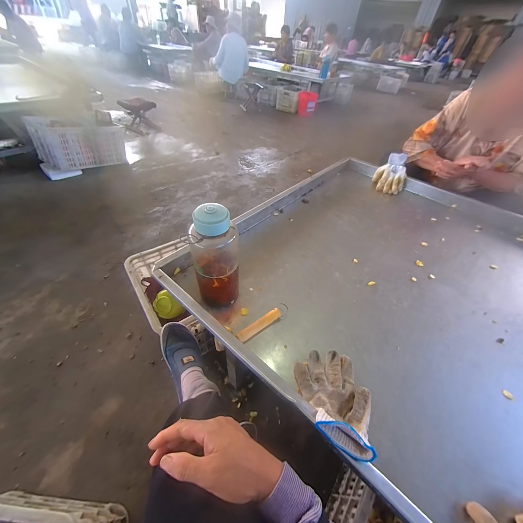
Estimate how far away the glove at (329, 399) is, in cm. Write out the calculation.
Edges: (312, 350), (370, 462)
Physical size ≈ 22.0 cm
Size in pixels = √((370 - 312)² + (462 - 350)²) = 126 px
Focal length ≈ 220 px
Depth = focal length · physical size / size in pixels = 220 · 22.0 / 126 = 38.4 cm
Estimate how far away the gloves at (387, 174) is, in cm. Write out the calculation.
Edges: (391, 153), (391, 194)
Physical size ≈ 18.9 cm
Size in pixels = 194 - 153 = 41 px
Depth = focal length · physical size / size in pixels = 220 · 18.9 / 41 = 101.4 cm
